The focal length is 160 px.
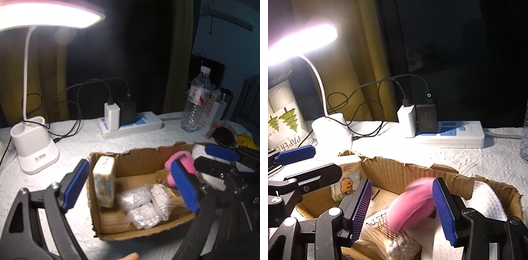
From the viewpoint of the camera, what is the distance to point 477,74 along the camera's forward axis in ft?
1.982

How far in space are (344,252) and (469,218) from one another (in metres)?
0.116

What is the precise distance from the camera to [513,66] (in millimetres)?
530

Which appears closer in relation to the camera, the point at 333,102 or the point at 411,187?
the point at 411,187

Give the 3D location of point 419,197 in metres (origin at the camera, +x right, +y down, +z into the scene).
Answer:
(0.021, 0.064, 0.140)

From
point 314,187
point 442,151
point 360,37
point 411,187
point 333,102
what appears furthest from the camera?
point 333,102

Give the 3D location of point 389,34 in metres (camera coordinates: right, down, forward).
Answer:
(-0.037, -0.415, 0.595)

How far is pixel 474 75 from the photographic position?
609mm

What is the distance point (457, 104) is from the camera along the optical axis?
70.4cm

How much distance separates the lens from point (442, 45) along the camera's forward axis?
59.7 cm

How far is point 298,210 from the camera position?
0.506ft

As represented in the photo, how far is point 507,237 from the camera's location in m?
0.051

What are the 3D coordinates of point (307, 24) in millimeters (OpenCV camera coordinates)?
(-293, -345, 364)

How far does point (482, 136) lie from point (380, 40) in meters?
0.415

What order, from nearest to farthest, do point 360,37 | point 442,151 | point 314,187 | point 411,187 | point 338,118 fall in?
point 314,187
point 411,187
point 442,151
point 338,118
point 360,37

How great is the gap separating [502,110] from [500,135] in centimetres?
44.5

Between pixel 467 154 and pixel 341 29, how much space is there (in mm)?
501

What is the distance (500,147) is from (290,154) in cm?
37.2

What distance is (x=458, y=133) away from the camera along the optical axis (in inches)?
12.21

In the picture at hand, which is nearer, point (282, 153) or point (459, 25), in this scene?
point (282, 153)

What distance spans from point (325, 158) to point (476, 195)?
1.088 feet

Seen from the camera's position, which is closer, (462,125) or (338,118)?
(462,125)

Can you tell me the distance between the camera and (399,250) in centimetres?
12.1
